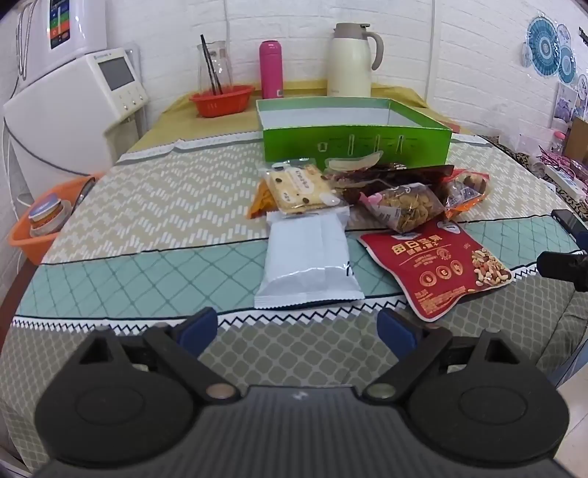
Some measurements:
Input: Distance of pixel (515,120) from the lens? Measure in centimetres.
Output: 76.3 centimeters
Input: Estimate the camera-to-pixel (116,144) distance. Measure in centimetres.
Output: 58.8 centimeters
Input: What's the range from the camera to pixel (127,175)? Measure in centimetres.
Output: 38.8 centimeters
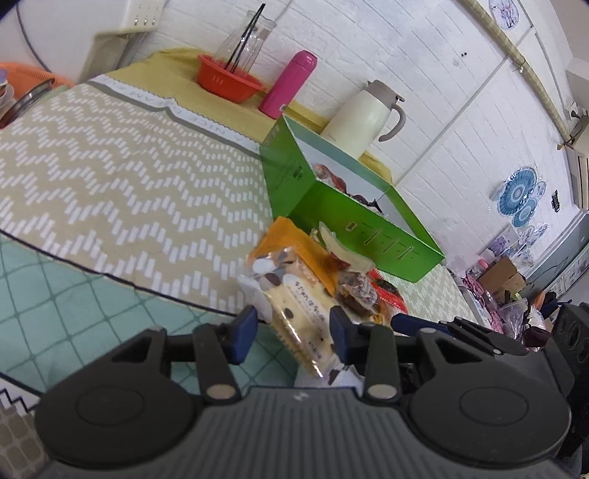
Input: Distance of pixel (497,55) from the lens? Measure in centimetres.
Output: 61.9 centimeters
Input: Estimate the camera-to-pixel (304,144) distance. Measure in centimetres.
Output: 43.4 centimeters
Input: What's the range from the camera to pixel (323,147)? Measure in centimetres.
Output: 44.5 centimeters
